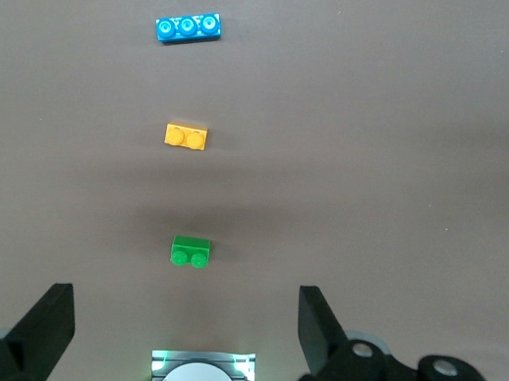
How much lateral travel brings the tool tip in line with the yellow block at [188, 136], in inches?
1.1 inches to the left, approximately.

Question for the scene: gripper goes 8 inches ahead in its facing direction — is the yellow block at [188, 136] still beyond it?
Yes.

